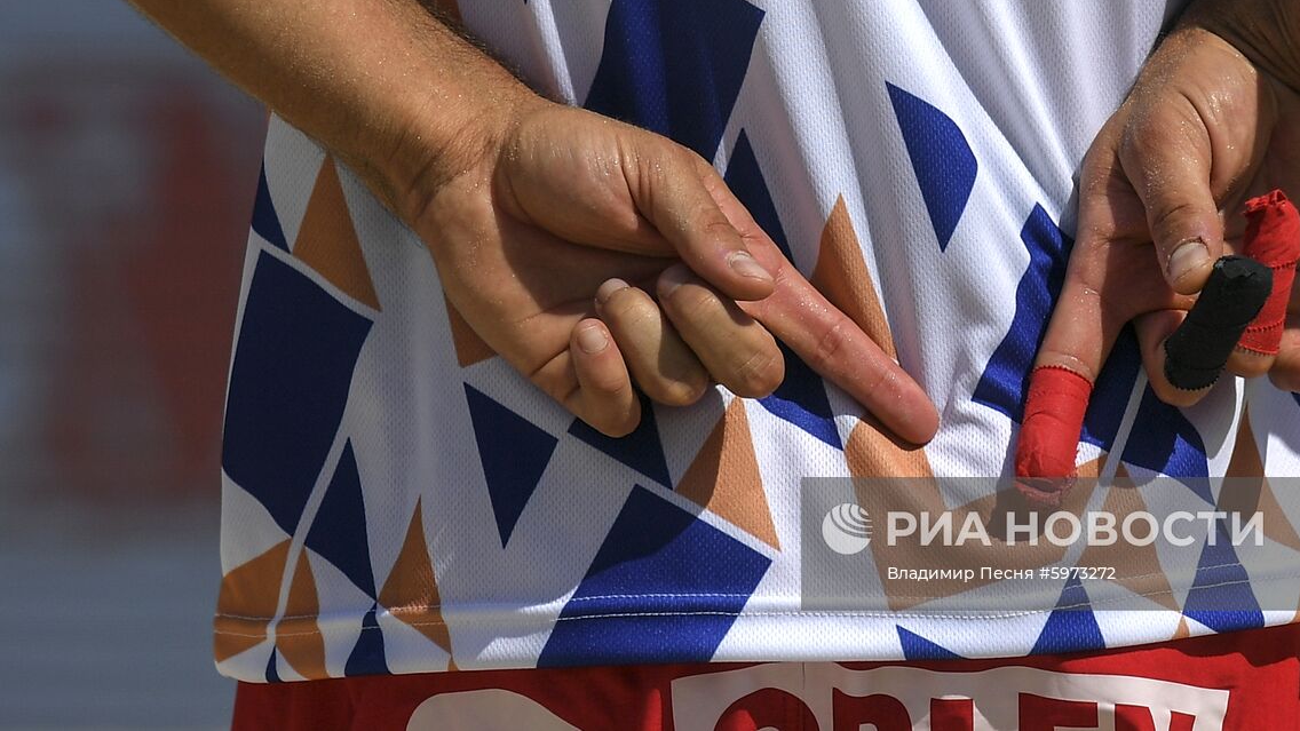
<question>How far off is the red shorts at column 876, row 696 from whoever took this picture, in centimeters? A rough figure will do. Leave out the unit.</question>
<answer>82</answer>
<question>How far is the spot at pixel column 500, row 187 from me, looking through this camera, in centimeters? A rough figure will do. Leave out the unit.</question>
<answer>82</answer>
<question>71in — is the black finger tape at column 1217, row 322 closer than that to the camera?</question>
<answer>Yes.</answer>
